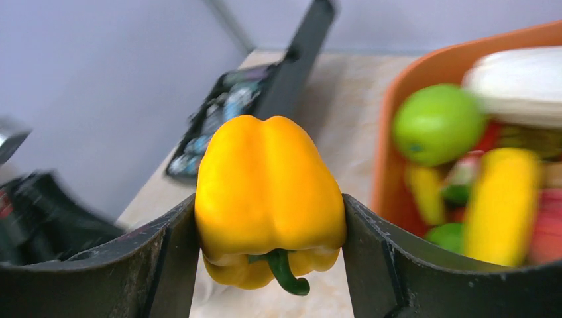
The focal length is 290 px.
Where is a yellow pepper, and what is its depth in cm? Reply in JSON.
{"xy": [270, 214], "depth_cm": 11.1}
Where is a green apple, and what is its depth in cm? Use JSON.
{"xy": [439, 118], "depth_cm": 26.1}
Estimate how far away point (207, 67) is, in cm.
88.5
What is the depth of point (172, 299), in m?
0.099
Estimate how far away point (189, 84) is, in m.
0.861
